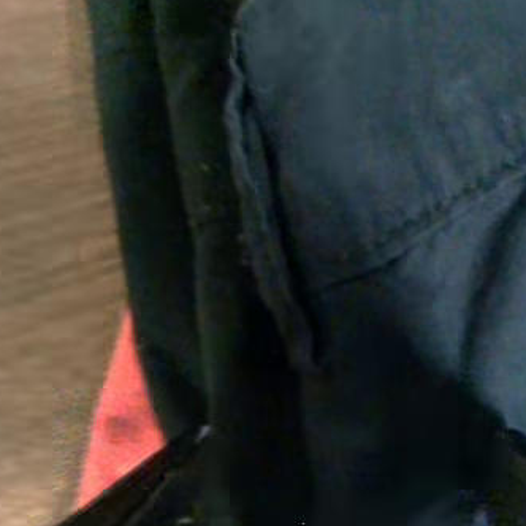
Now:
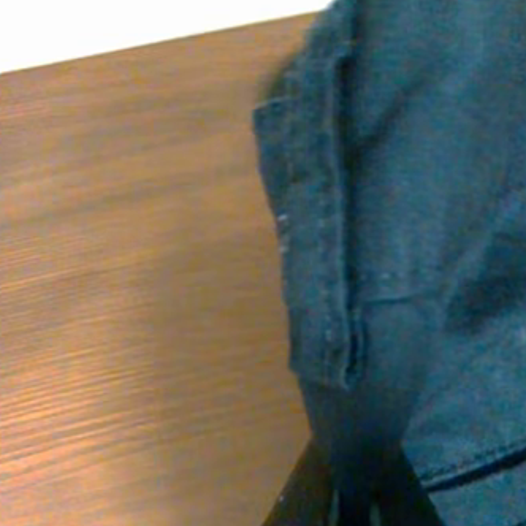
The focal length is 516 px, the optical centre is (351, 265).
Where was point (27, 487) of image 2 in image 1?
out of view
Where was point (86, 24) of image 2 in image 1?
out of view
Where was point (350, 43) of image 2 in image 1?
out of view
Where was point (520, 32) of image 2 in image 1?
out of view
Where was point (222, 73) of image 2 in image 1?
out of view
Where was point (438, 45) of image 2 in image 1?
out of view
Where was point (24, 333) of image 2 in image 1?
out of view
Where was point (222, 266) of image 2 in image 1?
out of view
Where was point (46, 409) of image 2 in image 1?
out of view
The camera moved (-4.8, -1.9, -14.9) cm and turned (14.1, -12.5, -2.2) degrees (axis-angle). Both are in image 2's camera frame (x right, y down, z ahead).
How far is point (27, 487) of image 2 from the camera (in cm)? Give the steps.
In image 1: out of view, so can't triangulate
Depth ≈ 25.6 cm
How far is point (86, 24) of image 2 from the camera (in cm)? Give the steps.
In image 1: out of view, so can't triangulate
Depth ≈ 31.6 cm
